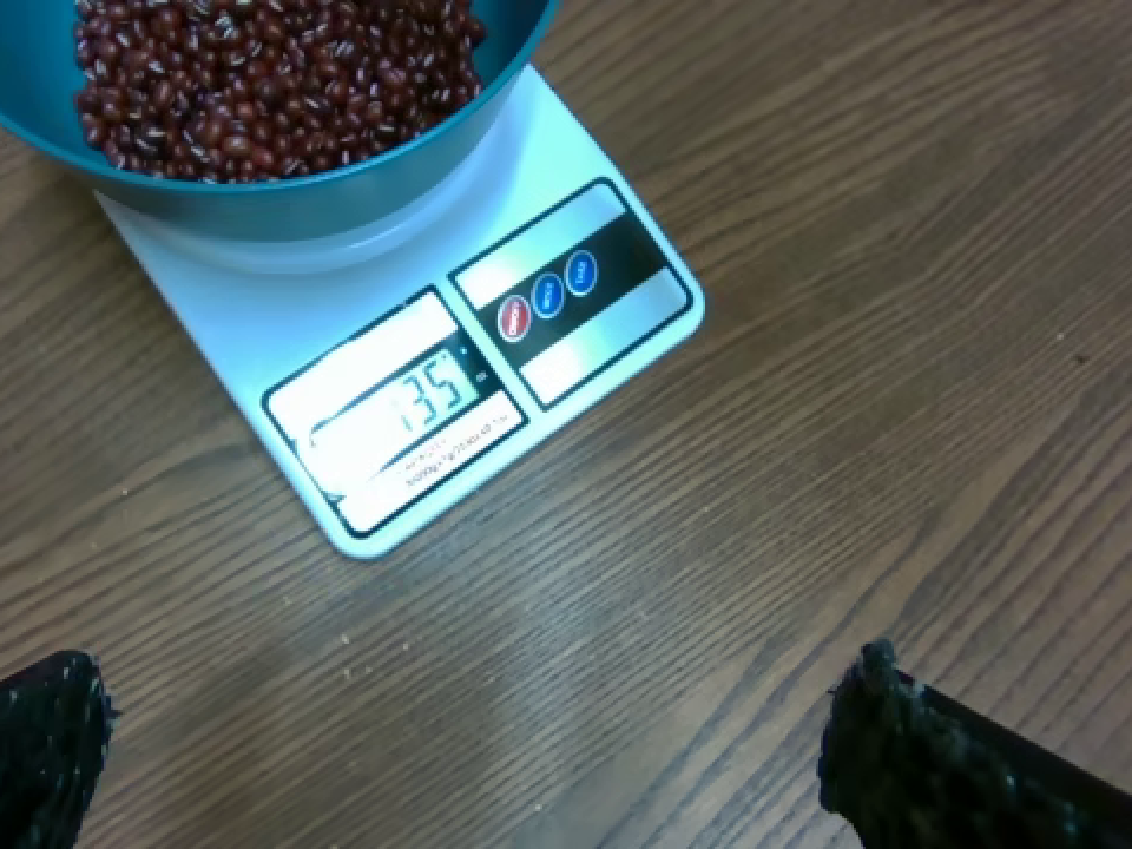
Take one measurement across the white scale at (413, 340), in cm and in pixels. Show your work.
Actual size ~ 15.0 cm
Edge pixels: (227, 387), (590, 137)
Apparent size = sqrt((590 - 227)**2 + (387 - 137)**2) = 441 px
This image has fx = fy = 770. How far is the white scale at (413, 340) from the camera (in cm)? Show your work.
Distance from the camera = focal length * actual size / apparent size = 770 * 15.0 / 441 = 26.2 cm
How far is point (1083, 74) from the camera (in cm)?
31.7
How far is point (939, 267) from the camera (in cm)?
29.1
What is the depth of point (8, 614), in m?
0.24
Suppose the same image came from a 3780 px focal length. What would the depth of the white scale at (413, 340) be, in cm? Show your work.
Distance from the camera = focal length * actual size / apparent size = 3780 * 15.0 / 441 = 128.6 cm
